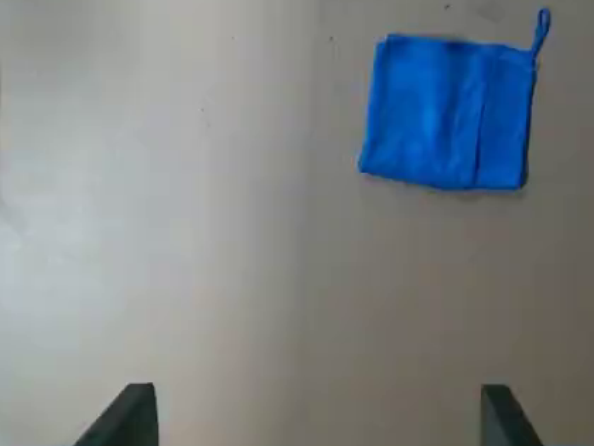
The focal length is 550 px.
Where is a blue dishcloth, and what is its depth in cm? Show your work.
Pixel: (450, 102)
Edge pixels: (373, 80), (531, 104)
Size in pixels = sqrt((531 - 373)^2 + (104 - 80)^2) = 160 px
Actual size: about 16.7 cm
Depth = focal length * actual size / size in pixels = 550 * 16.7 / 160 = 57.4 cm
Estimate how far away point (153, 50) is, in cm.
57.6
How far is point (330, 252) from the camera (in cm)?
60.2
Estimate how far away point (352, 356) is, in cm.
61.8
